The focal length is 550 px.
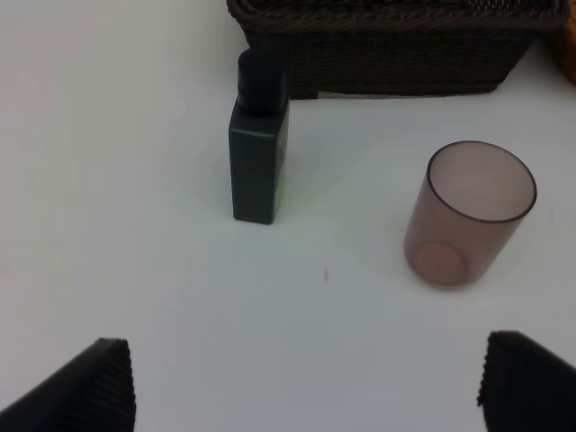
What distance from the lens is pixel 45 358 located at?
0.372 metres

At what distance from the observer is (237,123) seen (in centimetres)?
36.7

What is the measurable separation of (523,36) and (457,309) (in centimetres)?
25.0

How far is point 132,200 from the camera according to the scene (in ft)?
1.517

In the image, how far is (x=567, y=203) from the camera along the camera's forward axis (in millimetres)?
472

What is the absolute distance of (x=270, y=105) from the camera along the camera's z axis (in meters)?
0.364

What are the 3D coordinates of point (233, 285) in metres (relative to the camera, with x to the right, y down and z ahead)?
(-0.040, 0.056, 0.412)

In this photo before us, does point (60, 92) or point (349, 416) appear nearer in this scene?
point (349, 416)

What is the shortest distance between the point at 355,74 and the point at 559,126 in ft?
0.670

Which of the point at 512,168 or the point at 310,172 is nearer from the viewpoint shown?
the point at 512,168

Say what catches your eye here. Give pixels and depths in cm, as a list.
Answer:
- dark basket [386, 49]: 49.1 cm

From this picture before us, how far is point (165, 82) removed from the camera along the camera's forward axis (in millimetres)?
561

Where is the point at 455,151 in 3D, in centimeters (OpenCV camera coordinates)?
(11.6, -4.1, 37.5)

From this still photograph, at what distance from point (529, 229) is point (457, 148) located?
0.425ft

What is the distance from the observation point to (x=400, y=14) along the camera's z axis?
0.459 meters

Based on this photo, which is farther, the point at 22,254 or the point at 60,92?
the point at 60,92

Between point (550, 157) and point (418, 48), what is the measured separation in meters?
0.158

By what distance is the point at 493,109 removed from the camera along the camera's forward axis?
0.548 meters
